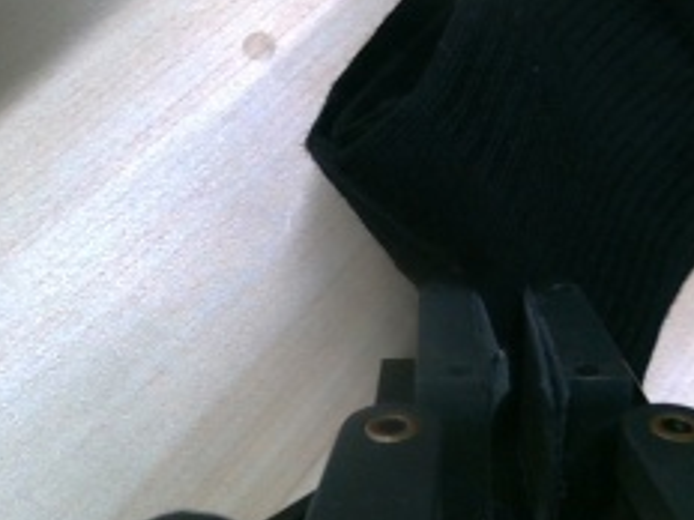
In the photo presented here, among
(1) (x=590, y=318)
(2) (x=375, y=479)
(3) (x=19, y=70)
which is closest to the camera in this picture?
(2) (x=375, y=479)

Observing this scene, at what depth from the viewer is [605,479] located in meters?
0.073

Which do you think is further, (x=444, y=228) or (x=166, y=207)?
(x=166, y=207)

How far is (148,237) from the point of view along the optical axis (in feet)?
0.417

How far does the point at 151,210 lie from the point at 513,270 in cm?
6.9

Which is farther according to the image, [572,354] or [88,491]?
[88,491]

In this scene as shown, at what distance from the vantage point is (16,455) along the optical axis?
0.385ft

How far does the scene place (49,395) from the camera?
0.120 metres

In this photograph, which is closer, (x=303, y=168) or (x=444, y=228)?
(x=444, y=228)

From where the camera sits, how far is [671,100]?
0.118 meters

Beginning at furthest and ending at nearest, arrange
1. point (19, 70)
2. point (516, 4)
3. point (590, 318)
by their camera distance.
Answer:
point (19, 70), point (516, 4), point (590, 318)

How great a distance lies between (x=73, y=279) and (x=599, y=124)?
0.099 m

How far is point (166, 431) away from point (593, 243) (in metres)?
0.084

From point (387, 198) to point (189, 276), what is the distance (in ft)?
0.146

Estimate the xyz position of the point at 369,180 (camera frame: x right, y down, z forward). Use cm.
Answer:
(0.4, -1.2, 10.3)

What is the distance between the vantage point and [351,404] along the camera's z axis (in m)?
0.129

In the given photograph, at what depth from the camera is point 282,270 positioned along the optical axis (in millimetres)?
131

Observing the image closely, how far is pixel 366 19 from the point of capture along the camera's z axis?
0.469ft

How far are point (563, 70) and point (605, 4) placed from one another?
0.016 metres

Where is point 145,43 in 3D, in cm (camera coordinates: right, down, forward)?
(-3.8, -4.2, 13.3)

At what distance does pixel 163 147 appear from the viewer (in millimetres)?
130

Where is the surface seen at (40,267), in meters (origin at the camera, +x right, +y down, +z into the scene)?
(-0.054, 0.002, 0.123)

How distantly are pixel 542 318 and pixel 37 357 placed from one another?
3.45 inches
